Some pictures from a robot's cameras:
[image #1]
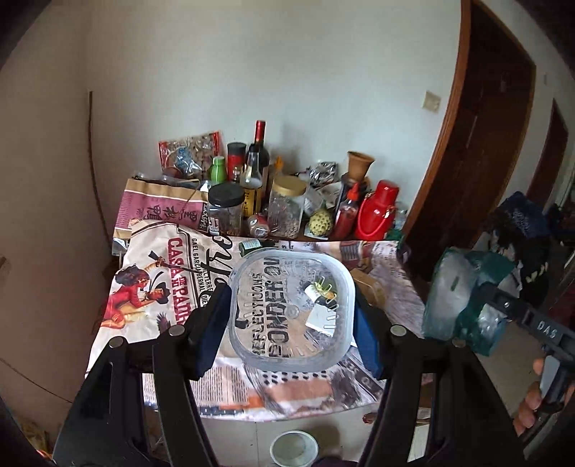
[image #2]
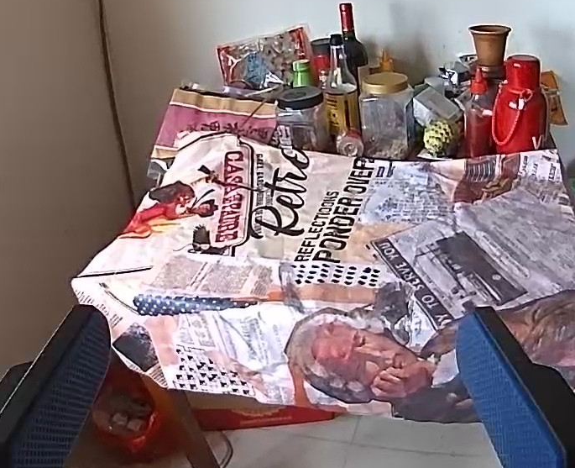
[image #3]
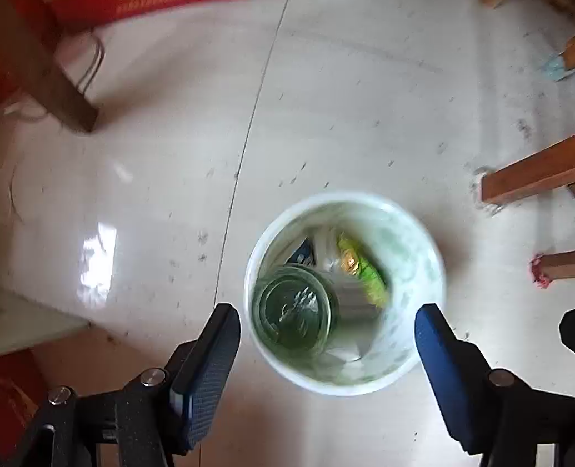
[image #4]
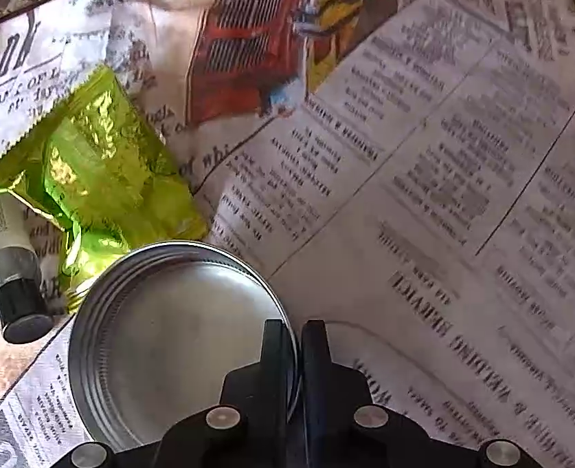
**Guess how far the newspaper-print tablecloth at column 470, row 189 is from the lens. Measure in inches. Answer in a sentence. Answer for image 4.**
The depth of the newspaper-print tablecloth at column 470, row 189 is 5.5 inches.

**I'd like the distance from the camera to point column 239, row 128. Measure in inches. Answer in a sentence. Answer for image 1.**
The distance between the lens and point column 239, row 128 is 28.3 inches.

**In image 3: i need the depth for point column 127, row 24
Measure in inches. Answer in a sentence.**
The z-distance from the camera to point column 127, row 24 is 19.7 inches.

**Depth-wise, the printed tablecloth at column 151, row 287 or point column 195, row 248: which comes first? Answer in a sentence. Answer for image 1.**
Of the printed tablecloth at column 151, row 287 and point column 195, row 248, the lower depth value goes to the printed tablecloth at column 151, row 287.

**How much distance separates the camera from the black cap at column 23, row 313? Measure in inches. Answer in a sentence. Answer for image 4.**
The camera depth at the black cap at column 23, row 313 is 5.3 inches.

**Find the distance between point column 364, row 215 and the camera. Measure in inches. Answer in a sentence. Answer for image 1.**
From the lens, point column 364, row 215 is about 23.9 inches away.

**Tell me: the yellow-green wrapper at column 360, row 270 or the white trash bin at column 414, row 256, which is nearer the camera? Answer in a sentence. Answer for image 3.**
Of the yellow-green wrapper at column 360, row 270 and the white trash bin at column 414, row 256, the lower depth value goes to the white trash bin.

